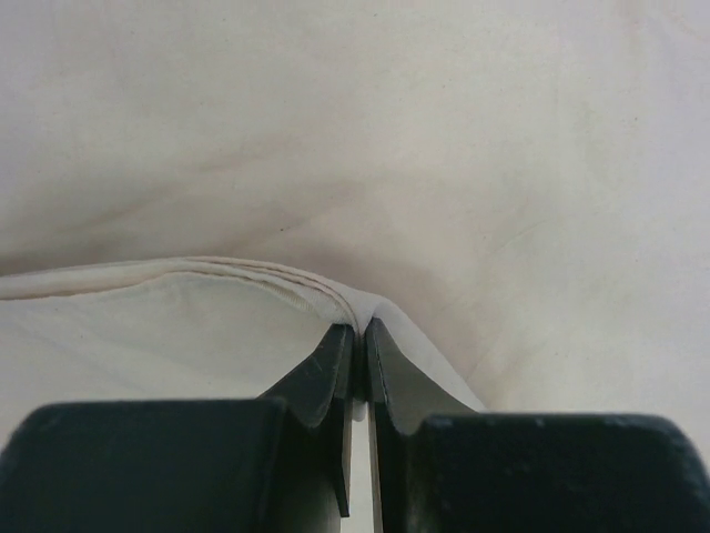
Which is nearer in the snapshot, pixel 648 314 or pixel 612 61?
pixel 612 61

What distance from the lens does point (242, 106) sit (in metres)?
0.211

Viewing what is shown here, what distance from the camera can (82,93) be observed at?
8.17 inches

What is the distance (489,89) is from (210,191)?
0.149m

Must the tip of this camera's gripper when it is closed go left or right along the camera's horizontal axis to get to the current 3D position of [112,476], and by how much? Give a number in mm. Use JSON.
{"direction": "left", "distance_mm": 16}

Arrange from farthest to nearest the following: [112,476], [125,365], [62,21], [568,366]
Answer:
[568,366] > [125,365] > [62,21] > [112,476]

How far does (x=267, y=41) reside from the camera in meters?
0.203

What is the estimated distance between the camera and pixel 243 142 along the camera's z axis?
8.52 inches

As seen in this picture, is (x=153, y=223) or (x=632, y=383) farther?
(x=632, y=383)

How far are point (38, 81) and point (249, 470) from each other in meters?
0.251

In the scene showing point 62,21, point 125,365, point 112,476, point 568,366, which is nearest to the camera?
point 112,476

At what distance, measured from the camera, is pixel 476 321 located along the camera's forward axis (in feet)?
0.831

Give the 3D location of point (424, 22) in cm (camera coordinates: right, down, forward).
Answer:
(2.8, -11.8, 20.4)

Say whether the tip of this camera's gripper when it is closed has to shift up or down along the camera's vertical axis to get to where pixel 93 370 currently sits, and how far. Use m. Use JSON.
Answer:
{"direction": "down", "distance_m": 0.037}

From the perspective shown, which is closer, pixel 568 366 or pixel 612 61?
pixel 612 61

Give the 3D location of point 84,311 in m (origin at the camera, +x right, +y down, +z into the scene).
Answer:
(-0.152, 0.021, 0.235)

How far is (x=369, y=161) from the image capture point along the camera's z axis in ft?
0.728

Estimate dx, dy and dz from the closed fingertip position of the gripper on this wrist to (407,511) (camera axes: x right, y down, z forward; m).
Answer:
(0.007, 0.010, -0.098)

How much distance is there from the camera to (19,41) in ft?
0.657

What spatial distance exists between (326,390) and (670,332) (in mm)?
265

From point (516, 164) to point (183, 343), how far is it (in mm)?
205

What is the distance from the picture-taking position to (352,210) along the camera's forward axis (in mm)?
230

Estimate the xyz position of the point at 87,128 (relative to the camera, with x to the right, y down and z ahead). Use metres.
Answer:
(-0.136, -0.071, 0.212)

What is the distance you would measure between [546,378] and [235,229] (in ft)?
0.669

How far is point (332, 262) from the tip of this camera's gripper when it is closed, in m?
0.093

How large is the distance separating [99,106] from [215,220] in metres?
0.076

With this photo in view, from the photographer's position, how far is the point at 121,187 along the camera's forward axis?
0.220m
